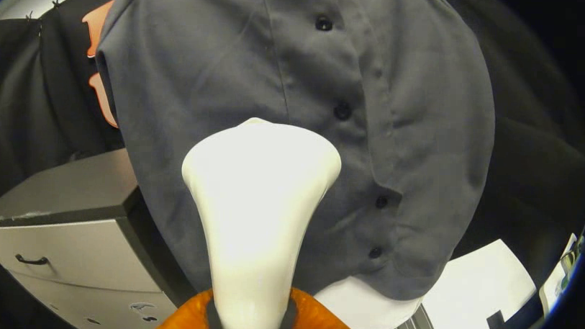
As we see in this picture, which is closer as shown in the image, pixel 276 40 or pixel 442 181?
pixel 276 40

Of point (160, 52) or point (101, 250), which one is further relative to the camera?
point (101, 250)

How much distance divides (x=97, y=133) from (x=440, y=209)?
1.20 m

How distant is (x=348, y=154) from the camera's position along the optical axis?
23.0cm

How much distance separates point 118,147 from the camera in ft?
2.71

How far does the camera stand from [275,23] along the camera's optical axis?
18.6cm

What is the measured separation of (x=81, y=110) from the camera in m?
0.68

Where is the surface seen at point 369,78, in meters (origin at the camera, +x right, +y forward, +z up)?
(0.085, 0.220, 0.104)

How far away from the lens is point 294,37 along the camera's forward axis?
192mm

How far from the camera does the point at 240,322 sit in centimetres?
8.6

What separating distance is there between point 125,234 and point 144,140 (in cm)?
14.1

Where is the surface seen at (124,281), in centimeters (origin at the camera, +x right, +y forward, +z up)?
(-25.3, 24.2, -20.6)

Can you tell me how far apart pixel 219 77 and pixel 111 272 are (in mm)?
348

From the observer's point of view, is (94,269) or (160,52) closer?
(160,52)

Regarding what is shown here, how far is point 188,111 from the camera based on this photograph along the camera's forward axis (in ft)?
0.66

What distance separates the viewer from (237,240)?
10.9 cm

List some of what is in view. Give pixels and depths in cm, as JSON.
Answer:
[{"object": "garment steamer", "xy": [257, 209], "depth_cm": 11.7}, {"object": "cabinet", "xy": [85, 245], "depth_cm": 20.3}]

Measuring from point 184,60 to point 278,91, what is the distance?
0.10m
